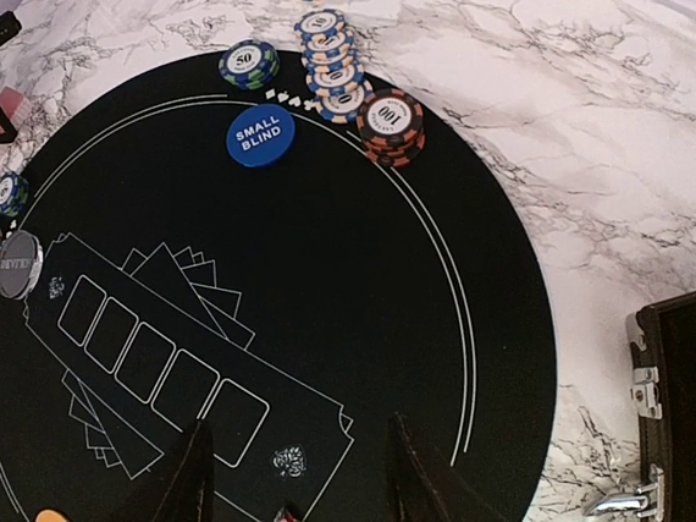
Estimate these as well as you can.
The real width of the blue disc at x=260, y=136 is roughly 0.048 meters.
